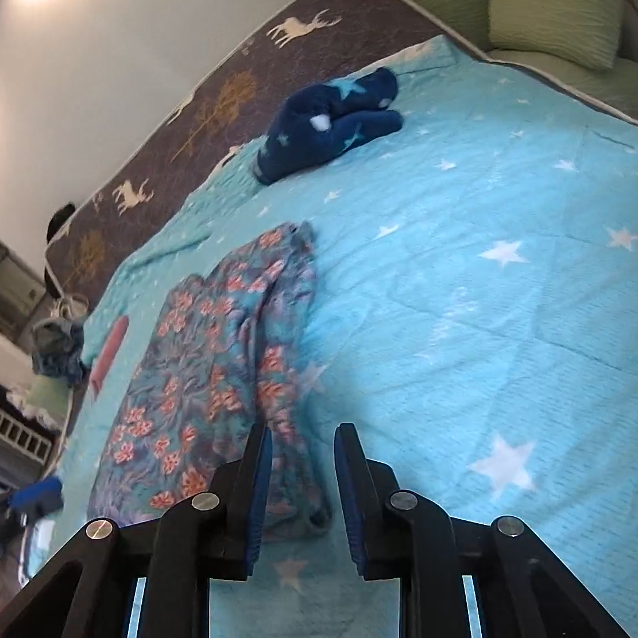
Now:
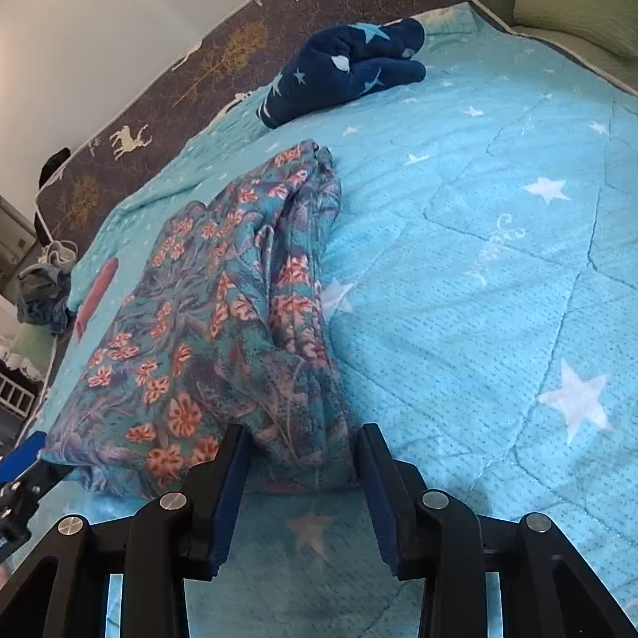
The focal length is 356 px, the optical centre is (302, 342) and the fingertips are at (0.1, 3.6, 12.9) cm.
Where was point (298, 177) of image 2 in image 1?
[275, 269]
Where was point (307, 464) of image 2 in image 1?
[284, 517]
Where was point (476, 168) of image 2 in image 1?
[440, 236]
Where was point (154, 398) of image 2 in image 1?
[169, 470]
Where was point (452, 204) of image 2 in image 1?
[413, 281]
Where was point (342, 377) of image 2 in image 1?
[314, 448]
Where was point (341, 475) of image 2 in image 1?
[308, 531]
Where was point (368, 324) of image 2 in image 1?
[334, 404]
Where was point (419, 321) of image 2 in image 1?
[373, 403]
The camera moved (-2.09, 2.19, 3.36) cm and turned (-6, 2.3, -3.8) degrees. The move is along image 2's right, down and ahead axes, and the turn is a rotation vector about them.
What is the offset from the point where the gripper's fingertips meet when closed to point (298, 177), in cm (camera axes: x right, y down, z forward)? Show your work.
Same point in image 1: (275, 269)
Lens distortion: too large to triangulate
Estimated depth ≈ 20.2 cm
Right of the camera ≈ -0.2 cm
Down from the camera ≈ -10.1 cm
Offset = (right, down, depth) − fingertips = (-0.2, -10.1, 20.2) − (0.1, 3.6, 12.9) = (-0.3, -13.7, 7.3) cm
Between the fingers? no
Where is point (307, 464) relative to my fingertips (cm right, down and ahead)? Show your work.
Same point in image 1: (284, 517)
Lens distortion: too large to triangulate
Estimated depth ≈ 11.1 cm
Right of the camera ≈ 0.2 cm
Down from the camera ≈ 4.0 cm
Offset = (right, down, depth) − fingertips = (0.2, 4.0, 11.1) − (0.1, 3.6, 12.9) = (0.1, 0.4, -1.8) cm
Between the fingers? yes
